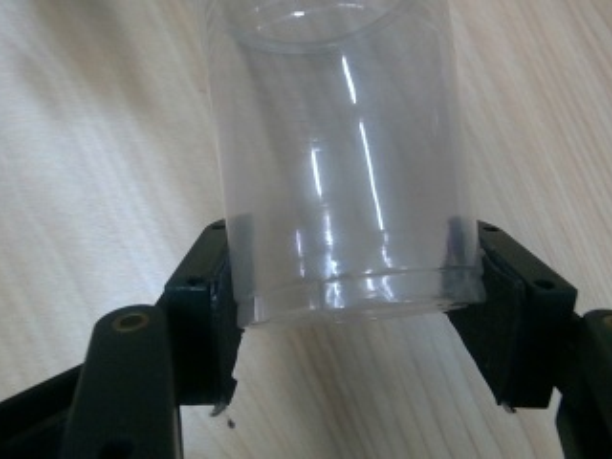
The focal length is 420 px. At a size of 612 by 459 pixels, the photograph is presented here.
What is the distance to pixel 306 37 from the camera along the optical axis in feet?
0.244

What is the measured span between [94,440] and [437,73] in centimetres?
7.9

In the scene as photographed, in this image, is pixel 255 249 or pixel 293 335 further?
pixel 293 335

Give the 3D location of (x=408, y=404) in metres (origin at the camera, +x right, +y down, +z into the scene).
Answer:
(0.037, 0.064, 0.151)

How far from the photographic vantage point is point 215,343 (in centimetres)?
7.3

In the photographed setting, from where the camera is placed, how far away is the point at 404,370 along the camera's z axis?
15.1 centimetres

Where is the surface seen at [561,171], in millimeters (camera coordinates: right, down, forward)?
(99, -23, 160)

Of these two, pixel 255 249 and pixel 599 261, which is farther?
pixel 599 261

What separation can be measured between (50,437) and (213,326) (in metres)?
0.028

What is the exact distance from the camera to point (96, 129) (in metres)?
0.140

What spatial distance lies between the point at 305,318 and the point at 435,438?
4.33 inches

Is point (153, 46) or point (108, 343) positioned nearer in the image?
point (108, 343)

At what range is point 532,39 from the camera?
159 mm

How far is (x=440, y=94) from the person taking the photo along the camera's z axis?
0.260 ft

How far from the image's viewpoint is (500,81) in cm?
15.7

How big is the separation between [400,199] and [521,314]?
2.9cm

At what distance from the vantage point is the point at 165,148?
0.142 meters

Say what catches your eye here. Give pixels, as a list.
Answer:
- clear plastic cup (337, 152)
